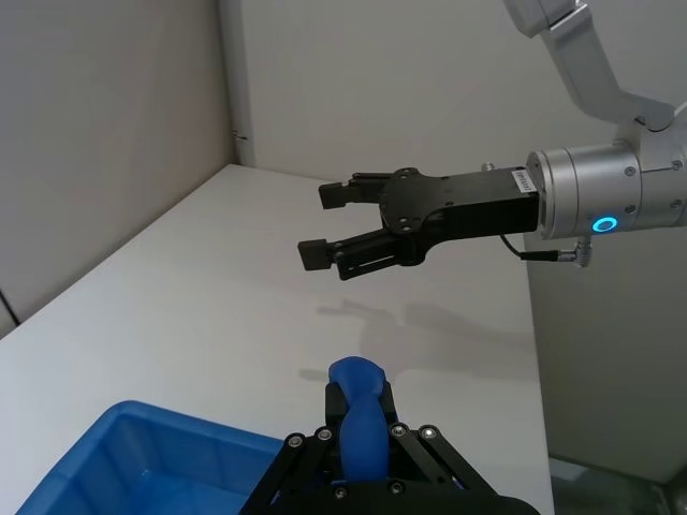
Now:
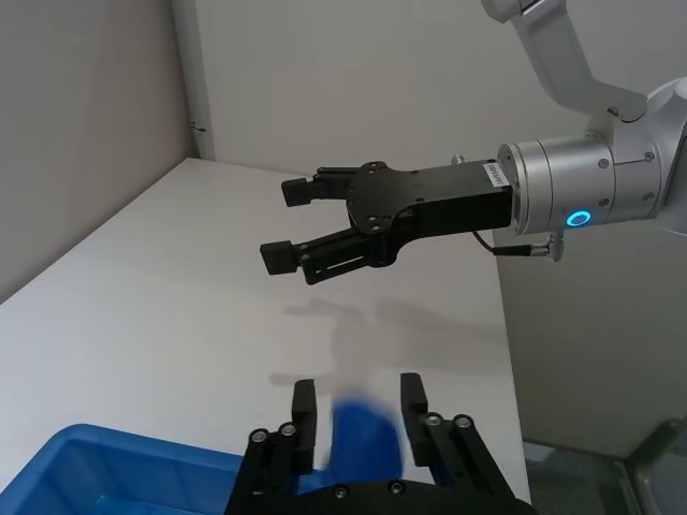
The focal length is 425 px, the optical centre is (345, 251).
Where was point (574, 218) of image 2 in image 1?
[600, 224]
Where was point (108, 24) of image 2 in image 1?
[163, 39]
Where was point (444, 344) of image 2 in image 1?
[471, 349]
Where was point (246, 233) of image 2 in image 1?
[282, 236]
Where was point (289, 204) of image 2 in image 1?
[325, 206]
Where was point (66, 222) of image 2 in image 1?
[118, 221]
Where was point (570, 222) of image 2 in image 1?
[596, 228]
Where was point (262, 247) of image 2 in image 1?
[300, 244]
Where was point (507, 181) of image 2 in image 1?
[534, 187]
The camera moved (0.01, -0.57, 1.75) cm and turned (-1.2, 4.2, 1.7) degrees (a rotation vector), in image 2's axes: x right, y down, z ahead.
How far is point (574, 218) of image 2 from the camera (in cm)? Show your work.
Same point in image 1: (600, 224)
Lens distortion: small
Without the rotation = (600, 224) rotated by (1.2, -4.2, -1.7) degrees = (559, 209)
Shift in x = 559 − 574 = -15 px
Pixels from centre = 559 − 345 = 214 px
Depth = (focal length × move right − pixels from centre × move ahead) / shift = (425 × 0.01 − 214 × 1.75) / (-15) = (4.25 − 374.5) / (-15) = -370.25 / (-15) = 24.7 cm
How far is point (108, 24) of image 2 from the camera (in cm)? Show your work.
Same point in image 1: (163, 39)
Lens distortion: small
Without the rotation = (163, 39) rotated by (1.2, -4.2, -1.7) degrees = (116, 26)
Shift in x = 116 − 108 = 8 px, too small to triangulate
Estimated depth ≈ 49.2 cm
